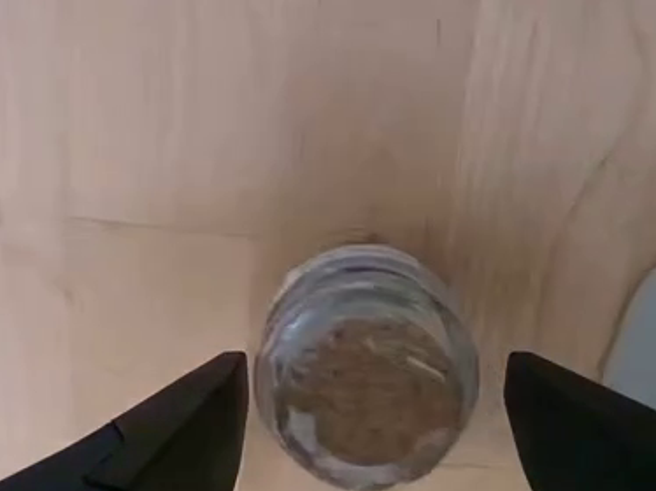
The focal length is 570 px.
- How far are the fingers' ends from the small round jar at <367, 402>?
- Around 1.2cm.
